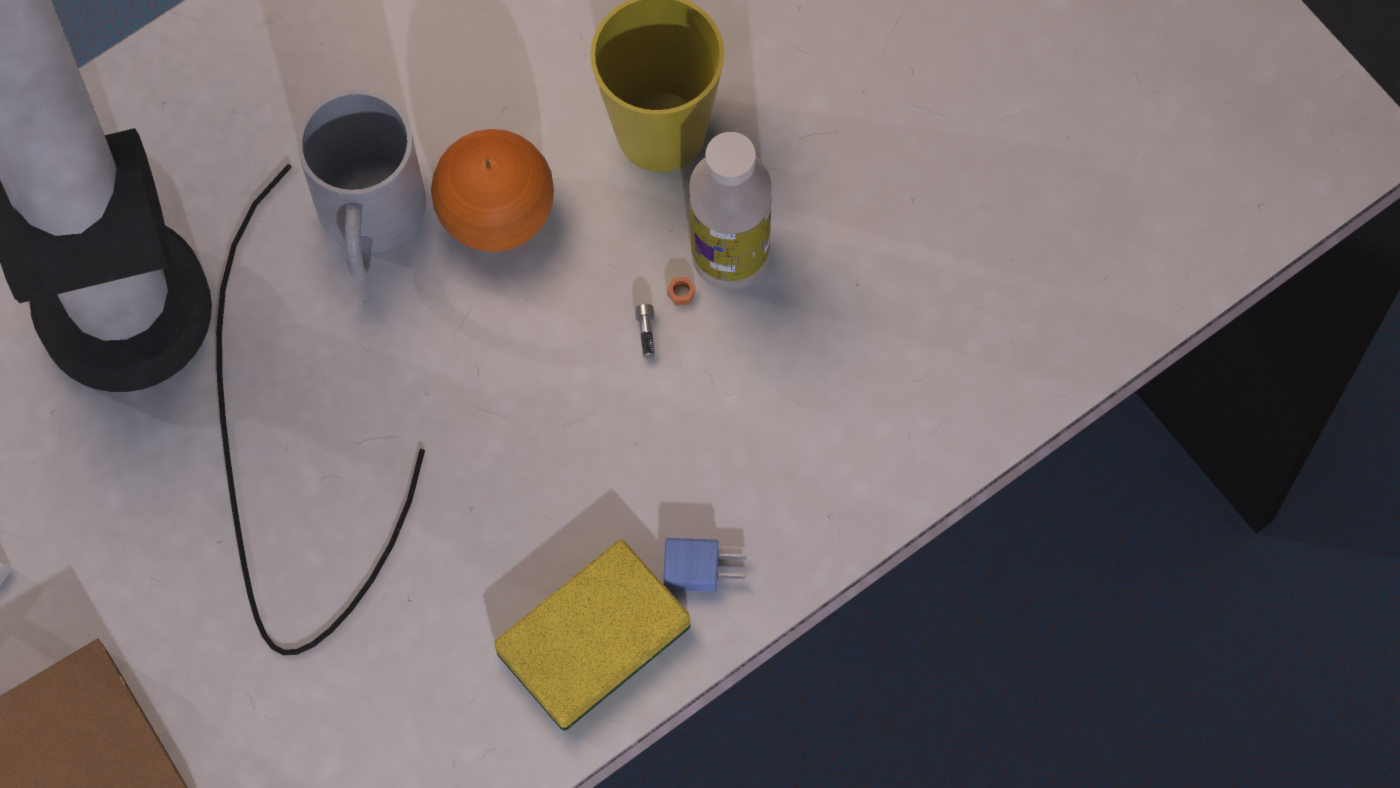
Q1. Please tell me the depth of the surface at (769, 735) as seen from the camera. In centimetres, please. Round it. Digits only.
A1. 267

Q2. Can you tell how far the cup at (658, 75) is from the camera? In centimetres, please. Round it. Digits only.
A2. 198

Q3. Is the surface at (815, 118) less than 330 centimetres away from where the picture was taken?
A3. yes

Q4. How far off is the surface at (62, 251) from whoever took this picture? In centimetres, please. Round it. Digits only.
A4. 177

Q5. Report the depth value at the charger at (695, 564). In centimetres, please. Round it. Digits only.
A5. 187

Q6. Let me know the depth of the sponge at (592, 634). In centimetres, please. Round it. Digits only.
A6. 185

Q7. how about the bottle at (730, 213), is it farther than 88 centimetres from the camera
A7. yes

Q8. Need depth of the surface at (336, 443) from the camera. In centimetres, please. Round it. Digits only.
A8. 192

